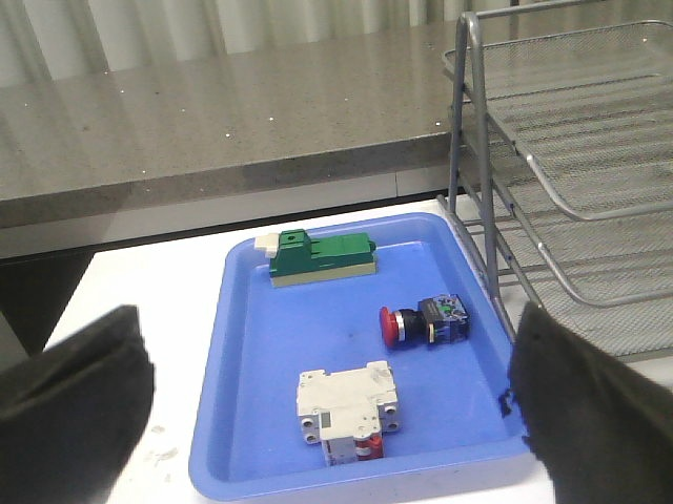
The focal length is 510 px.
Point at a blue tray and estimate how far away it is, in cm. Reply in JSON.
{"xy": [274, 335], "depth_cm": 51.6}
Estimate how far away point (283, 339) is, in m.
0.508
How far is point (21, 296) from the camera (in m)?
0.743
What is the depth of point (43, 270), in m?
0.723
